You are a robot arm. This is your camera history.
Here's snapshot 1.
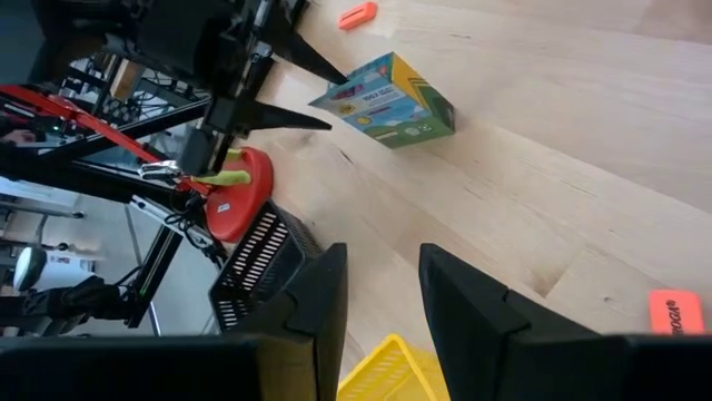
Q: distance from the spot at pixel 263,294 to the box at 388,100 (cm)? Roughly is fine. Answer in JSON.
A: {"result_cm": 29}
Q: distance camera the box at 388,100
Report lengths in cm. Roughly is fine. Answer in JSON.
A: {"result_cm": 29}
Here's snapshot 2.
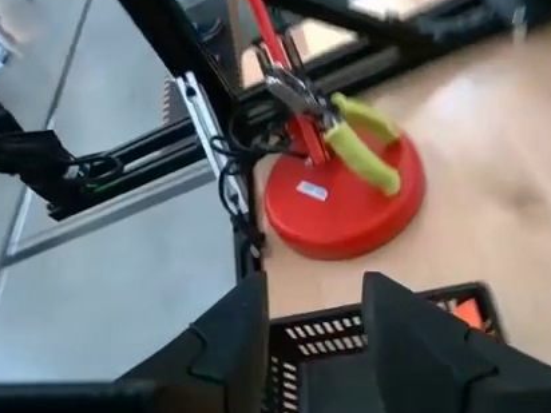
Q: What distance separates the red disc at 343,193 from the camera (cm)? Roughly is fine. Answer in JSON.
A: {"result_cm": 37}
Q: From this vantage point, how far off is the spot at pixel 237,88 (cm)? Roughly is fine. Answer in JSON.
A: {"result_cm": 47}
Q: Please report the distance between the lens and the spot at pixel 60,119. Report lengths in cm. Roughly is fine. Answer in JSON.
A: {"result_cm": 273}
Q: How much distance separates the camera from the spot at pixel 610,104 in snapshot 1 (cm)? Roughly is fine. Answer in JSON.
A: {"result_cm": 25}
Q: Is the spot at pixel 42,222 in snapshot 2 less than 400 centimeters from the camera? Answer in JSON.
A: {"result": true}
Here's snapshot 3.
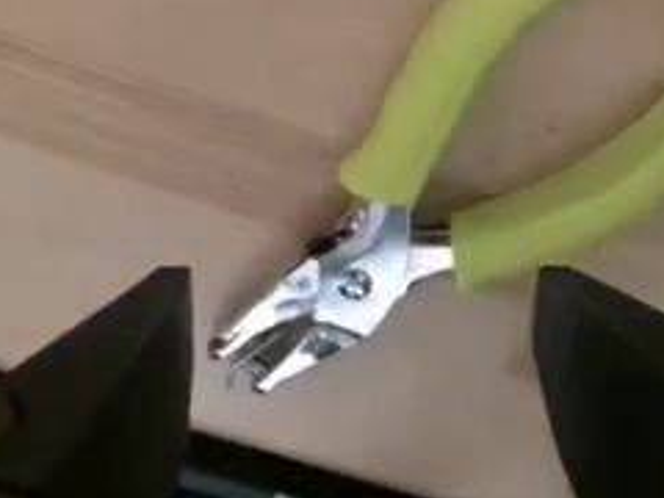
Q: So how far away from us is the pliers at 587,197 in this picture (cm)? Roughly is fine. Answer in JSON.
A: {"result_cm": 19}
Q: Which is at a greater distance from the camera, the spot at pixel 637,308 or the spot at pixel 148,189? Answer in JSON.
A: {"result": "spot at pixel 148,189"}
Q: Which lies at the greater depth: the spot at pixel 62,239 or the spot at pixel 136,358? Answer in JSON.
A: {"result": "spot at pixel 62,239"}
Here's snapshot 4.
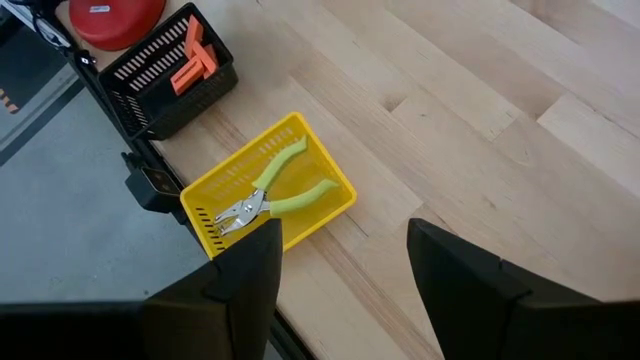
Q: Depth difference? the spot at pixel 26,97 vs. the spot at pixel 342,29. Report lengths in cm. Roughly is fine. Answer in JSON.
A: {"result_cm": 9}
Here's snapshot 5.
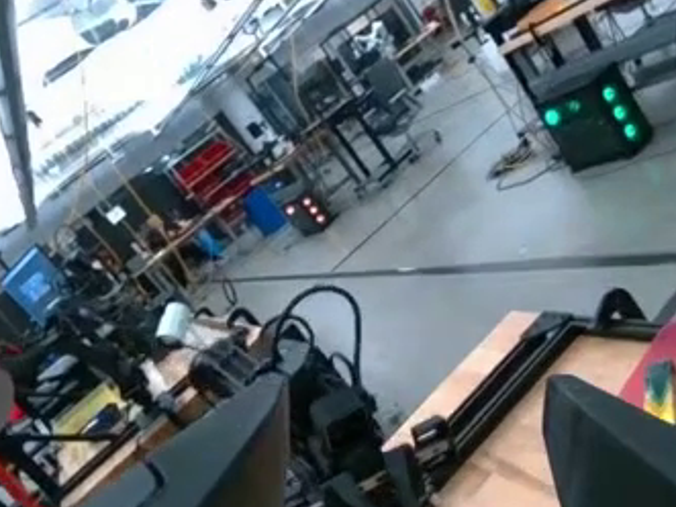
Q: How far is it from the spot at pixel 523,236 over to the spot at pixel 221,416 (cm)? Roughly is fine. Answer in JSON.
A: {"result_cm": 372}
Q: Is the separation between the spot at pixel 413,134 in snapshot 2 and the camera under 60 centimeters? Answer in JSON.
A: {"result": true}
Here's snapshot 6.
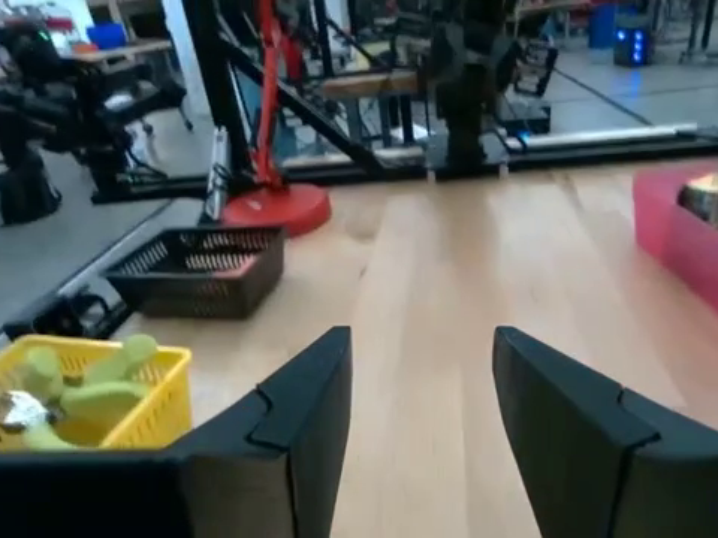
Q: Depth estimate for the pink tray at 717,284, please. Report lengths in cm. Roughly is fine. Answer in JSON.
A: {"result_cm": 36}
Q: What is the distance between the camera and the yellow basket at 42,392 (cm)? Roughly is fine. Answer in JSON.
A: {"result_cm": 34}
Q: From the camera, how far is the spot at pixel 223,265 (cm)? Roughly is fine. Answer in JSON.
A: {"result_cm": 54}
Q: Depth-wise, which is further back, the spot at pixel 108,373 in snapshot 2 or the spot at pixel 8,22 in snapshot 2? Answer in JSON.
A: {"result": "spot at pixel 8,22 in snapshot 2"}
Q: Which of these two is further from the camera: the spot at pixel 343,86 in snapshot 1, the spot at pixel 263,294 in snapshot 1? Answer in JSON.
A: {"result": "spot at pixel 263,294 in snapshot 1"}
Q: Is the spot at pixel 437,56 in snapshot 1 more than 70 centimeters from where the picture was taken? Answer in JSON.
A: {"result": false}
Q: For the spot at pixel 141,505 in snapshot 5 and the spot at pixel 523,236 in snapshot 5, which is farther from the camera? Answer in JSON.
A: {"result": "spot at pixel 523,236 in snapshot 5"}
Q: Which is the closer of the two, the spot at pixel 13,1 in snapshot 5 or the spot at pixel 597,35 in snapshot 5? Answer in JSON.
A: {"result": "spot at pixel 13,1 in snapshot 5"}
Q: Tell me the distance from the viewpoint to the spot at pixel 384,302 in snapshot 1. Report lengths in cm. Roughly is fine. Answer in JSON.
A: {"result_cm": 33}
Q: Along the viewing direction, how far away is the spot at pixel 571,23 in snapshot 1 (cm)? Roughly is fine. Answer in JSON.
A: {"result_cm": 28}
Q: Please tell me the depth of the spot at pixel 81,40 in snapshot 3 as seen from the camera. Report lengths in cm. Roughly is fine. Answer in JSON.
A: {"result_cm": 19}
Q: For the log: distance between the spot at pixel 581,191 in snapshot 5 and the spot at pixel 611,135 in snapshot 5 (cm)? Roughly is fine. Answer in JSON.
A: {"result_cm": 34}
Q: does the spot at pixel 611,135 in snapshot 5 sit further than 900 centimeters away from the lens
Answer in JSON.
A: {"result": false}
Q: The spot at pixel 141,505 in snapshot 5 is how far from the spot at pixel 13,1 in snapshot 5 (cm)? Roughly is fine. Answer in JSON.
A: {"result_cm": 323}
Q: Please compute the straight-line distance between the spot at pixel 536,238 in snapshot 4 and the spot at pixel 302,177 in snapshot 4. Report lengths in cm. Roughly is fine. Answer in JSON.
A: {"result_cm": 24}
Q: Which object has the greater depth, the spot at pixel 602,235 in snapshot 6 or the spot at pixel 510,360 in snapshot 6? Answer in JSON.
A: {"result": "spot at pixel 602,235 in snapshot 6"}
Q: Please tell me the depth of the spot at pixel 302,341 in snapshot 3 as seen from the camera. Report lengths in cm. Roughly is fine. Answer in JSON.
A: {"result_cm": 22}
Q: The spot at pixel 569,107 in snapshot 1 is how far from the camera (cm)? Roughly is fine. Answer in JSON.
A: {"result_cm": 27}
